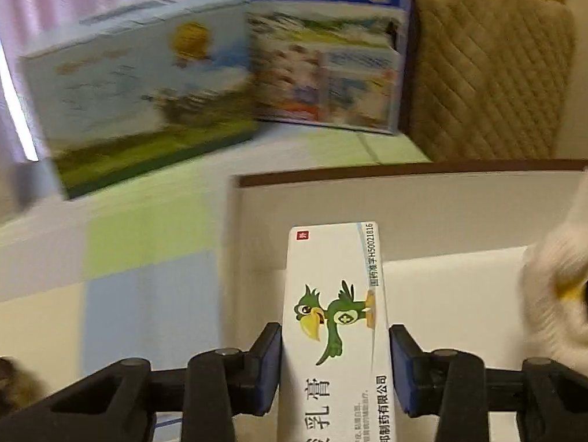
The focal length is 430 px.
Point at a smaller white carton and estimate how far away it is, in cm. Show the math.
Location: (336, 376)
Opposite edges: (282, 338), (387, 336)
Span in pixels = √((387 − 282)² + (338 − 336)²) = 105 px
Real span ≈ 3.4 cm
Depth = focal length × real span / span in pixels = 430 × 3.4 / 105 = 13.9 cm
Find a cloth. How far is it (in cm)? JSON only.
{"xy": [567, 255], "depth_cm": 17.7}
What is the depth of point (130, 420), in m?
0.071
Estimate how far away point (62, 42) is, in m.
0.369
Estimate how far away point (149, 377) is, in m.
0.090
